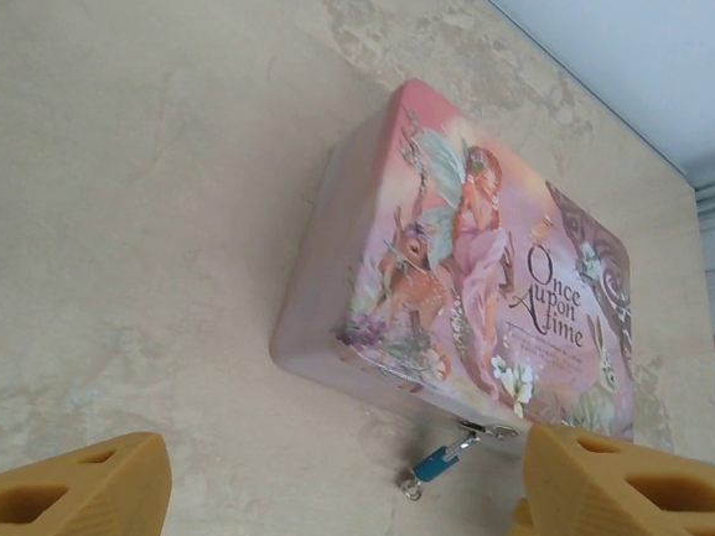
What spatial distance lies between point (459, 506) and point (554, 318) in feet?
0.491

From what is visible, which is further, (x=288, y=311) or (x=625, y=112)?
(x=625, y=112)

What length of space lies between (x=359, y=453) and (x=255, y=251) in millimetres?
144

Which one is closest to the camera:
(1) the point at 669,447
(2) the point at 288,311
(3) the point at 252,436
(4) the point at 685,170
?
(3) the point at 252,436

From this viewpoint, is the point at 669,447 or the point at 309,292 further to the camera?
the point at 669,447

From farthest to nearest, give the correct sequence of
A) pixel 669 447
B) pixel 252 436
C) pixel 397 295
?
pixel 669 447 → pixel 252 436 → pixel 397 295

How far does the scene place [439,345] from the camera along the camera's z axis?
252 millimetres

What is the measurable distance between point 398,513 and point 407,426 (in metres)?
0.055

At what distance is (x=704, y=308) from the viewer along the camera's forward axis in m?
0.676

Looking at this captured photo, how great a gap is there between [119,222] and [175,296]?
0.162ft

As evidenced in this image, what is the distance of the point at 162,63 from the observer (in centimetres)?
29.2

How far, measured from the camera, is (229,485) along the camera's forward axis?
0.833 feet

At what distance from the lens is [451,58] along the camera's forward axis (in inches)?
18.52

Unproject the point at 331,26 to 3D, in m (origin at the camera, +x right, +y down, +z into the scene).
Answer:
(-0.021, -0.193, 0.386)

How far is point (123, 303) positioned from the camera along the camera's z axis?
24.5cm

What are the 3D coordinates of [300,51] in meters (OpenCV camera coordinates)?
(-0.043, -0.162, 0.359)

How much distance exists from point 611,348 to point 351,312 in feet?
0.736

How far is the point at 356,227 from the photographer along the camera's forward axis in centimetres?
25.5

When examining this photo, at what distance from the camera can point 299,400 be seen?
0.952 feet

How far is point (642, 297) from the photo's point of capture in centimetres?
57.8

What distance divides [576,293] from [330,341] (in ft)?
0.653

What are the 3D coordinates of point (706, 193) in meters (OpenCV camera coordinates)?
(0.565, -0.120, 0.798)

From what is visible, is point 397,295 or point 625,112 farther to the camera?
point 625,112
